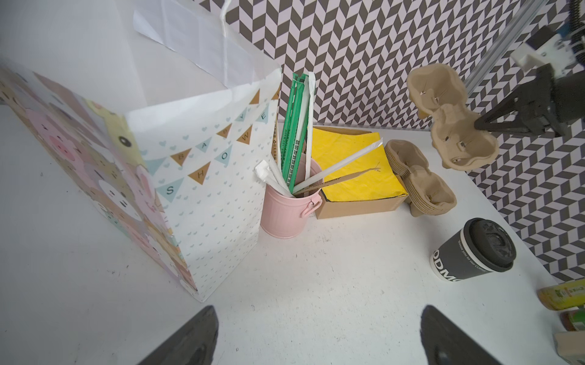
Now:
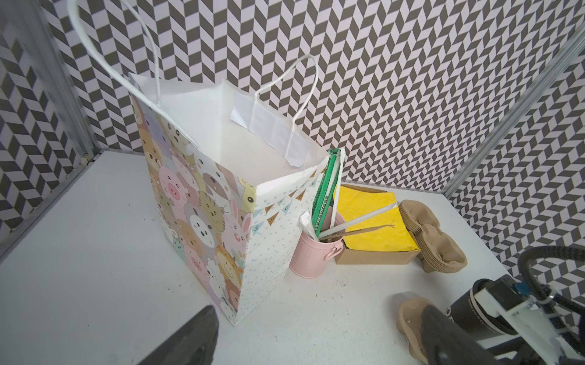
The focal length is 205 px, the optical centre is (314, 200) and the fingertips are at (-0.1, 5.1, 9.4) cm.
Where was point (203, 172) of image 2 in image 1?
[47, 102]
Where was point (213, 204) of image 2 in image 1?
[104, 159]
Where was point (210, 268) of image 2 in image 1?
[154, 245]
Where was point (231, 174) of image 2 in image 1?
[73, 96]
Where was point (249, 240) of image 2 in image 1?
[165, 210]
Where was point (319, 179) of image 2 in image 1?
[272, 111]
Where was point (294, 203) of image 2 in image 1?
[237, 147]
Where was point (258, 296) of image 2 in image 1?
[225, 267]
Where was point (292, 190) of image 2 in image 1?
[221, 126]
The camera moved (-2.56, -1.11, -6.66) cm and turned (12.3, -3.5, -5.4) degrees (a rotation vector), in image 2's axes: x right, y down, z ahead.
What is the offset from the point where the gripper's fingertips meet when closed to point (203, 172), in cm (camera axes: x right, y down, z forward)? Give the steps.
Match in image 1: (47, 102)
Lens distortion: small
Without the rotation = (47, 102) rotated by (-12.3, 3.5, 5.4) degrees = (104, 136)
Shift in x = 104 - 203 = -99 px
Pixels from centre = 104 - 314 = -210 px
Depth = (focal length * move right - pixels from centre * move ahead) / shift = (205 * (-2.56) - (-210) * (-6.66)) / (-99) = (-524.8 - 1398.6) / (-99) = -1923.4 / (-99) = 19.4 cm
Right of the camera ≈ -10.6 cm
Down from the camera ≈ -2.5 cm
Offset = (right, down, depth) - fingertips = (-10.6, -2.5, 19.4) - (-0.1, 5.1, 9.4) = (-10.5, -7.6, 10.0) cm
Between the fingers? no
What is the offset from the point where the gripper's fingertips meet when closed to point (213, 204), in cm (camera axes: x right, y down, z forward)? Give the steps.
Match in image 1: (104, 159)
Lens distortion: small
Without the rotation = (104, 159) rotated by (-12.3, 3.5, 5.4) degrees = (136, 187)
Shift in x = 136 - 213 = -77 px
Pixels from centre = 136 - 314 = -178 px
Depth = (focal length * move right - pixels from centre * move ahead) / shift = (205 * (-2.56) - (-178) * (-6.66)) / (-77) = (-524.8 - 1185.48) / (-77) = -1710.28 / (-77) = 22.2 cm
Right of the camera = (x - centre x) * depth / focal length = (213 - 314) * 22.2 / 205 = -10.9 cm
Down from the camera = (y - centre y) * depth / focal length = (204 - 200) * 22.2 / 205 = 0.4 cm
Offset = (right, down, depth) - fingertips = (-10.9, 0.4, 22.2) - (-0.1, 5.1, 9.4) = (-10.8, -4.7, 12.8) cm
Between the fingers? no
